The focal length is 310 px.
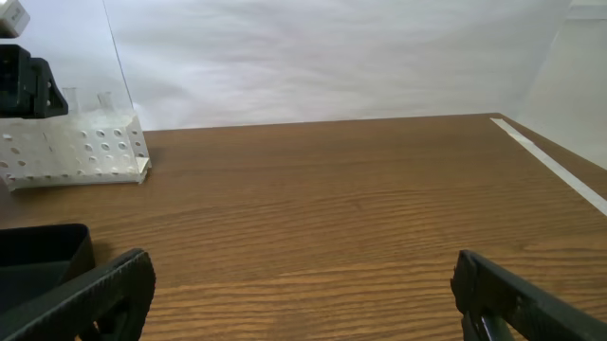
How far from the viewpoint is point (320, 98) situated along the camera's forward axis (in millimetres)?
618

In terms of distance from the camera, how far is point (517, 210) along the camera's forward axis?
1.314 feet

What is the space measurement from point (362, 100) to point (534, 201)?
1.131ft

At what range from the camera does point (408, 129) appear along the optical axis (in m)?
0.614

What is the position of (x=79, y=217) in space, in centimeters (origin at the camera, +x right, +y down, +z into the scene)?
(-27.8, 5.4, 38.0)

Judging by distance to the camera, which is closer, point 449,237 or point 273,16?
point 449,237

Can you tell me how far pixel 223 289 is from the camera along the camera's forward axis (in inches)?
11.55

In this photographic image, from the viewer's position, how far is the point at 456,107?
2.220 feet

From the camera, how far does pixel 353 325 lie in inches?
10.40

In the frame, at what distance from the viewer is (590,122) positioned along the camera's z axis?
0.578 meters

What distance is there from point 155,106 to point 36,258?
1.111 ft

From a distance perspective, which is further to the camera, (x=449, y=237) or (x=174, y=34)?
(x=174, y=34)

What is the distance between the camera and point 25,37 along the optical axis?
489 millimetres

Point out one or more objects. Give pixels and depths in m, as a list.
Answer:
- tray [43, 248]: 0.308 m
- rack [77, 147]: 0.408 m

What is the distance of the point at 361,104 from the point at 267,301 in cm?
46.7

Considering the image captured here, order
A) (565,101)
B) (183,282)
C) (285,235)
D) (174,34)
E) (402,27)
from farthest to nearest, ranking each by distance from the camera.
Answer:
1. (565,101)
2. (402,27)
3. (174,34)
4. (285,235)
5. (183,282)

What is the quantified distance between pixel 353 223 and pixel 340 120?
0.322 m

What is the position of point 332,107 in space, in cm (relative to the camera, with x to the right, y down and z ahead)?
(5.8, -13.6, 63.3)
